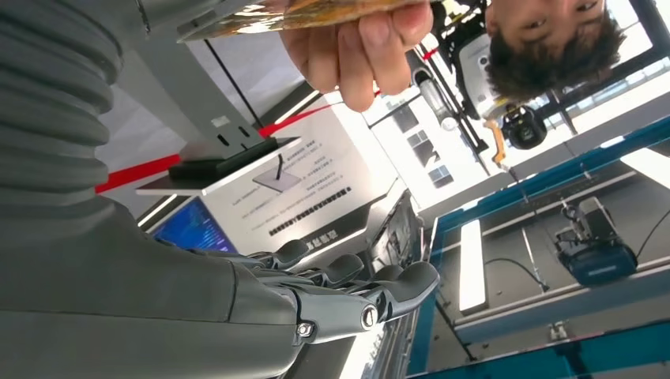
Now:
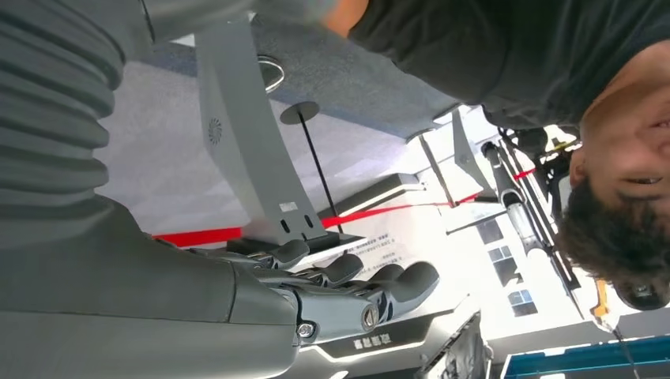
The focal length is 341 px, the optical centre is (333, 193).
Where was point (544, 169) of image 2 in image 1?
[446, 43]
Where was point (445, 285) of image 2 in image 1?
[376, 175]
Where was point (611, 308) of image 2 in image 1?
[506, 153]
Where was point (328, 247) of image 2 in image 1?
[270, 151]
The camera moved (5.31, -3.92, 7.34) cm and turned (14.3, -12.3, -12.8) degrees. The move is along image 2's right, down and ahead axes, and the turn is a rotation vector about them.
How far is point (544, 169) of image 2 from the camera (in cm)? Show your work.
Same point in image 1: (446, 43)
Lens distortion: small
Without the rotation = (446, 43) rotated by (-14.3, 12.3, 12.8) degrees = (547, 163)
Shift in y = 163 − 169 = -6 px, too small to triangulate
Depth by eye ≈ 151.5 cm
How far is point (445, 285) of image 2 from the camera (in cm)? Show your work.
Same point in image 1: (376, 175)
Lens distortion: small
Without the rotation = (376, 175) rotated by (-14.3, 12.3, 12.8) degrees = (449, 282)
Shift in x = 449 − 445 = 4 px, too small to triangulate
Depth by eye ≈ 408.4 cm
